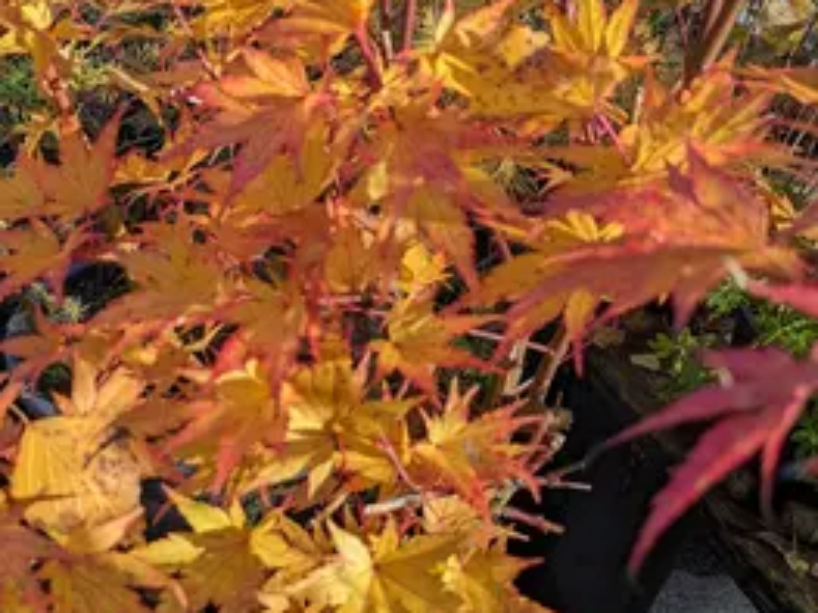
> Which one is more distant from the lens: point x=346, y=412 or the maple leaf at x=657, y=250?
Point x=346, y=412.
> The maple leaf at x=657, y=250 from point x=213, y=521, distance? [cm]
27.2 cm.
> How much distance separates the camera from point x=654, y=611? [cm]
109.7 cm.
> Are the camera and point x=94, y=521 separated by more than 100 cm? Return a boolean.
False
> Estimate how far from the lens point x=213, y=521 is. [cm]
77.3 cm.
> how far is point x=94, y=521 from point x=346, y=412 in real life
[cm]
12.4 cm.
